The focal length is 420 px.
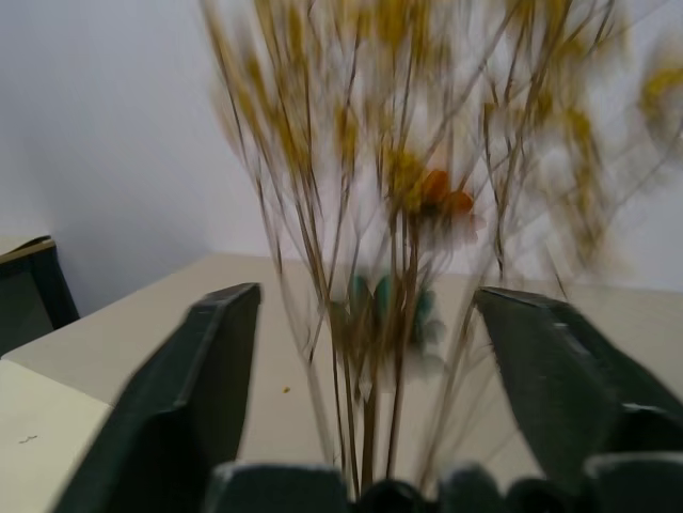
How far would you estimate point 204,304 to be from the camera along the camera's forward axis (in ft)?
0.262

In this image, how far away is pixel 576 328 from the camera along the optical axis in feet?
0.238

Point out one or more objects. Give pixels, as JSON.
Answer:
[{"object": "stems", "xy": [368, 406]}]

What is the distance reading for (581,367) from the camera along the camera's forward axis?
0.067 m

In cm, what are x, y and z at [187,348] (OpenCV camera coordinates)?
(-2.4, 1.5, 6.8)

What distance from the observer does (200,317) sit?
7.6 cm

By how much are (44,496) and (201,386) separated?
1.321 ft

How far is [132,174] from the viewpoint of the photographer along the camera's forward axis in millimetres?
861

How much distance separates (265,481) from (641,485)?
0.044 meters

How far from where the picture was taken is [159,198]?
0.850 metres

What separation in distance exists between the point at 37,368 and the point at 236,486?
0.661m

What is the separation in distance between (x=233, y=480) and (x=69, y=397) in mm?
549

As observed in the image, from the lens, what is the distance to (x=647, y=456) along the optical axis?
0.055 meters

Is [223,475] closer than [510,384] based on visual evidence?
Yes

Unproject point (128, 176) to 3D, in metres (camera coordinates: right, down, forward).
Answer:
(-0.432, -0.164, 0.870)

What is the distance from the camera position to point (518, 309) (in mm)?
87
